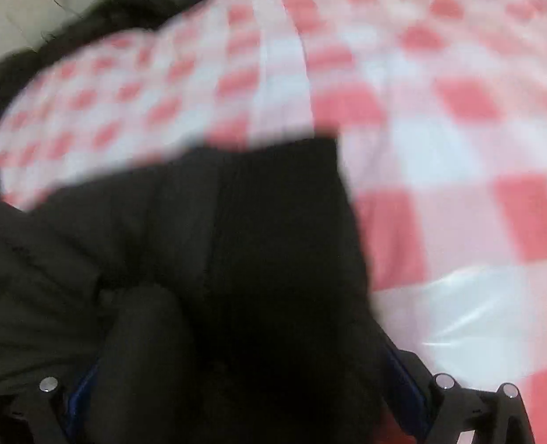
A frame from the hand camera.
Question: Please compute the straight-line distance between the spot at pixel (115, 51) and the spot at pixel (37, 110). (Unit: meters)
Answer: 0.236 meters

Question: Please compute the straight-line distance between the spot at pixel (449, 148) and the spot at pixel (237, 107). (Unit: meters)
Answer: 0.207 meters

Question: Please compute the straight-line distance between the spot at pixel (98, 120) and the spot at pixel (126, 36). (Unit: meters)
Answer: 0.330 meters

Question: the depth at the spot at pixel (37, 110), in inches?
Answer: 16.5 inches

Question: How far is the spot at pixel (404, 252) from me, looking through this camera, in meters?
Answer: 0.143 meters

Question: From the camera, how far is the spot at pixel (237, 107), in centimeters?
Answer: 27.0 centimeters

